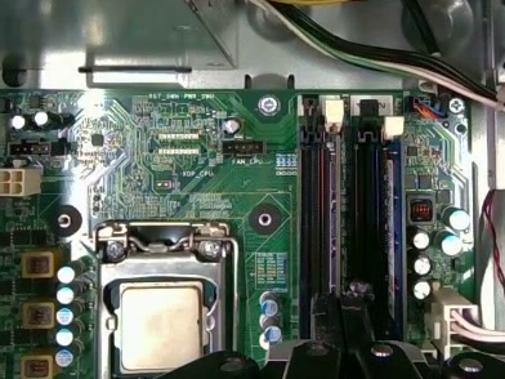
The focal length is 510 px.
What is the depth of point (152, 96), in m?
0.195
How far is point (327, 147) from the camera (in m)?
0.192
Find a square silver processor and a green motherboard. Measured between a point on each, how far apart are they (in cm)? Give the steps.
Square silver processor: at (159, 337), depth: about 18.4 cm
Green motherboard: at (16, 178), depth: about 18.2 cm
Gap in the image plane: about 7.7 cm
Depth gap = 18.4 - 18.2 = 0.2 cm
Straight-line distance = sqrt(gap in the image plane^2 + depth gap^2) = sqrt(7.7^2 + 0.2^2) = 7.7 cm
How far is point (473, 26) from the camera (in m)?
0.211
